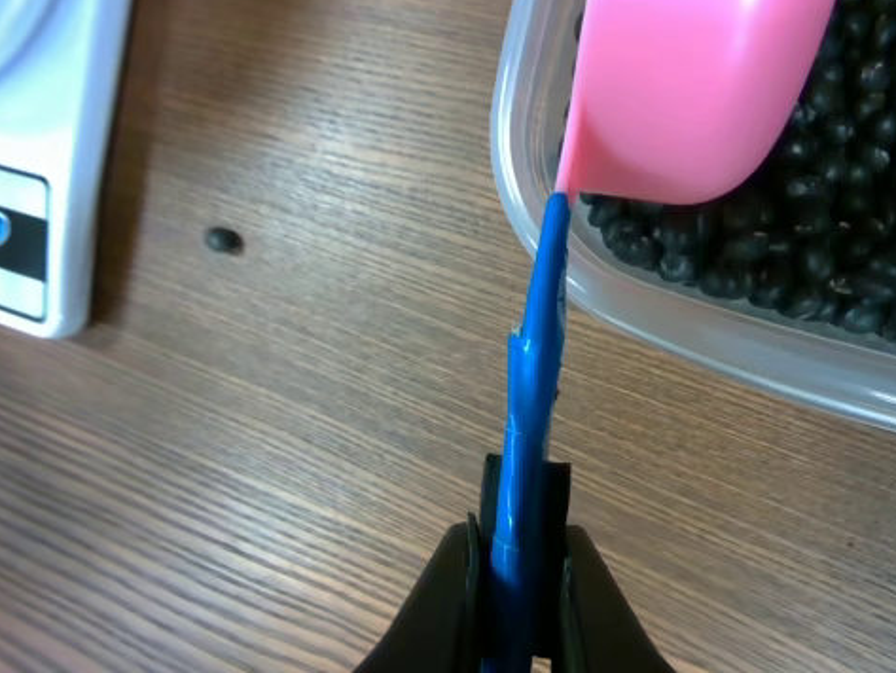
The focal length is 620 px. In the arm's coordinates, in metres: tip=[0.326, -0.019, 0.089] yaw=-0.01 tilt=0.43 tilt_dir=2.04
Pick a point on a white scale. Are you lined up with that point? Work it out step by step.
White scale: at (19, 46)
Where the gripper would land: (519, 556)
Error right in the picture ~ -0.196 m
Error up in the picture ~ 0.127 m
Picture right, in the arm's axes = (cos(yaw), sin(yaw)) = (cos(-0.01), sin(-0.01)) = (1.000, -0.010)
Picture up, in the arm's axes = (-sin(yaw), cos(yaw)) = (0.010, 1.000)
Move = error right * picture right + error up * picture up = -0.196 * (1.000, -0.010) + 0.127 * (0.010, 1.000) = (-0.195, 0.129) m
New position = tip + move = (0.326, -0.019) + (-0.195, 0.129) = (0.131, 0.110) m
Length of the move = sqrt((-0.195)**2 + 0.129**2) = 0.234 m
Lined up (within 0.02 m)? 0.234 >= 0.02, so no
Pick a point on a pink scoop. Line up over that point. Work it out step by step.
Pink scoop: at (692, 55)
Where the gripper would land: (519, 556)
Error right in the picture ~ 0.026 m
Error up in the picture ~ 0.082 m
Picture right, in the arm's axes = (cos(yaw), sin(yaw)) = (cos(-0.01), sin(-0.01)) = (1.000, -0.010)
Picture up, in the arm's axes = (-sin(yaw), cos(yaw)) = (0.010, 1.000)
Move = error right * picture right + error up * picture up = 0.026 * (1.000, -0.010) + 0.082 * (0.010, 1.000) = (0.027, 0.082) m
New position = tip + move = (0.326, -0.019) + (0.027, 0.082) = (0.353, 0.063) m
Length of the move = sqrt(0.027**2 + 0.082**2) = 0.086 m
Lined up already (within 0.02 m)? 0.086 >= 0.02, so no
